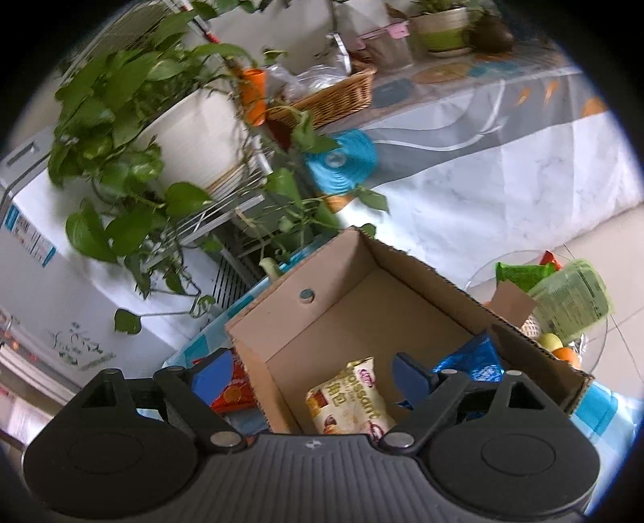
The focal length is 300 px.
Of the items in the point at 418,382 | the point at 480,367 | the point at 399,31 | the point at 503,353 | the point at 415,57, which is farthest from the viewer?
the point at 415,57

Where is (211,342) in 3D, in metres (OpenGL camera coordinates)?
(-0.171, -0.114, -0.478)

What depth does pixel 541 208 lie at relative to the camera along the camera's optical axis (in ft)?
1.50

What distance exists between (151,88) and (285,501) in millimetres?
416

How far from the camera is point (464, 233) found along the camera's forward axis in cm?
50.0

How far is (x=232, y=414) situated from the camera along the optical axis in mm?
339

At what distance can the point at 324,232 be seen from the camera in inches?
17.59

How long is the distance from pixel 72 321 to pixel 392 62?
83.8cm

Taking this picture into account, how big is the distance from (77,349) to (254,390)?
527 millimetres

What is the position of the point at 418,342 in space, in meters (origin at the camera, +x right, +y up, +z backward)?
(0.105, -0.067, -0.280)

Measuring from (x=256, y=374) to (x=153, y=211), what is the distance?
0.23m

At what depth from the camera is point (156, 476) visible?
0.130 feet

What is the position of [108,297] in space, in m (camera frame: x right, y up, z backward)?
(-0.327, -0.034, -0.398)

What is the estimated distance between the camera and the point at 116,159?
28.7 cm

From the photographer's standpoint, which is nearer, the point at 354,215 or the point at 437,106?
the point at 437,106

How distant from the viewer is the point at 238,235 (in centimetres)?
73.2

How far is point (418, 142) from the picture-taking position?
1.273 ft

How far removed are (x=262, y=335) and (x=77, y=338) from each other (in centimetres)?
45.1

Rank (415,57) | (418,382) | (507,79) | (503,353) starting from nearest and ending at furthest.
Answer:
(418,382)
(503,353)
(507,79)
(415,57)

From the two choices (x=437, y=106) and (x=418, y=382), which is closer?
(x=418, y=382)

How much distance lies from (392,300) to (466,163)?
0.27 m

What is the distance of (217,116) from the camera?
352 millimetres

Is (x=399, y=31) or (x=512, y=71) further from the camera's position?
(x=399, y=31)
